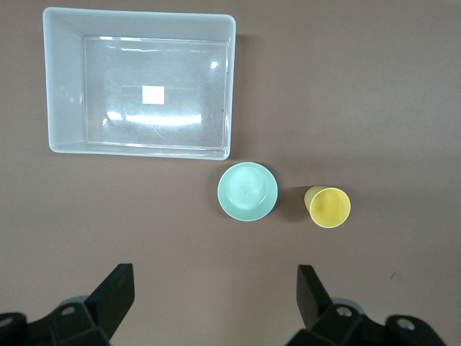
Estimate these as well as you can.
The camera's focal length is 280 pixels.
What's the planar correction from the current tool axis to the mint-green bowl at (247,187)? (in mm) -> right 41 / up 1
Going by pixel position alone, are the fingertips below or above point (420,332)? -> above
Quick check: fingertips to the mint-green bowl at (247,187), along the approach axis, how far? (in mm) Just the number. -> 435
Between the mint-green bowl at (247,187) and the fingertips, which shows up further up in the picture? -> the mint-green bowl at (247,187)
